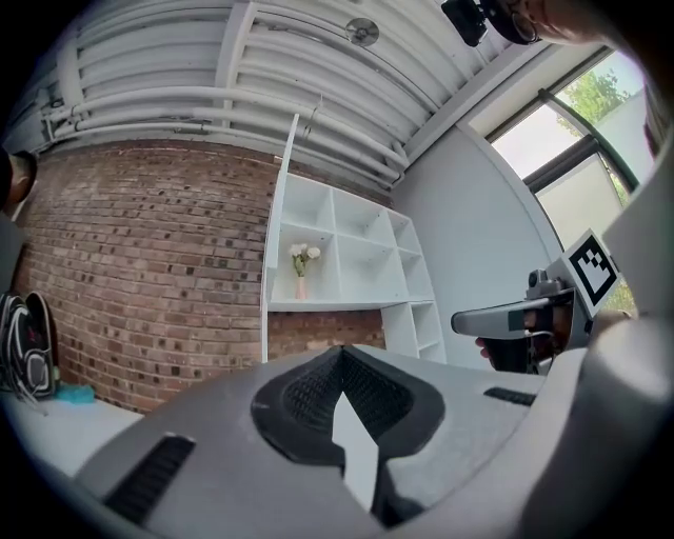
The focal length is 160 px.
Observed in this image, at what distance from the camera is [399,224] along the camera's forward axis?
3.938ft

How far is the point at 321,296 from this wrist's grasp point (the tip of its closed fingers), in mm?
674

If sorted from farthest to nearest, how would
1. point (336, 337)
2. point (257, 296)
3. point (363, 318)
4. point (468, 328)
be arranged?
point (363, 318) → point (336, 337) → point (257, 296) → point (468, 328)

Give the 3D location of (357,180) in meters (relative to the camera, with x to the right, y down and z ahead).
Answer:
(0.212, -0.936, 1.595)

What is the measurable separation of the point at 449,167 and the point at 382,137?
0.78m

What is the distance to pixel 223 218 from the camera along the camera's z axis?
79.7 cm

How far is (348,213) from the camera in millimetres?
1062

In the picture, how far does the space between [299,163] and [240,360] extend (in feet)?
5.08

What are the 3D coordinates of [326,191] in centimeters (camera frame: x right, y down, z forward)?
(-6.3, -43.7, 86.5)

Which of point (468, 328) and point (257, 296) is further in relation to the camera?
point (257, 296)

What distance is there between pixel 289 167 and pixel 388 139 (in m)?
1.15

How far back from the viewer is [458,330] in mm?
149

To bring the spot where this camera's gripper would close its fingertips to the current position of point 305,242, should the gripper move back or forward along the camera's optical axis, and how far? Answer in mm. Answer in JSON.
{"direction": "forward", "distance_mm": 656}

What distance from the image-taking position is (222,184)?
86.0cm

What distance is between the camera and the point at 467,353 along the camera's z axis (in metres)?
0.93

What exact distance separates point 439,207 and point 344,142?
110.6 cm

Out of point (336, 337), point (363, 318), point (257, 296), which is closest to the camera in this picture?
point (257, 296)

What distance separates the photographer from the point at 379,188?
175.8 cm

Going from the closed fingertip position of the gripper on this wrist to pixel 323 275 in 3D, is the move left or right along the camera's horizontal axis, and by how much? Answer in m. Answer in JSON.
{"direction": "left", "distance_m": 0.077}

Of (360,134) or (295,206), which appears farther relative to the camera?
(360,134)

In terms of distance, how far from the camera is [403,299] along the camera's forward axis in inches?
31.47

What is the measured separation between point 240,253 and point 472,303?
1.58m

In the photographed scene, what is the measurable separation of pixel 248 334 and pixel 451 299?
1424 mm

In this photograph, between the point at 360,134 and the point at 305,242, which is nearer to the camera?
the point at 305,242

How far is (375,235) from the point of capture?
1084 mm

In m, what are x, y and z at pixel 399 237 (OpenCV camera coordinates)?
(0.497, -0.237, 1.222)

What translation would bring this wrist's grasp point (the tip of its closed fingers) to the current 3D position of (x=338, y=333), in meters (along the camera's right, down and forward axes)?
(-0.004, 0.331, 0.767)
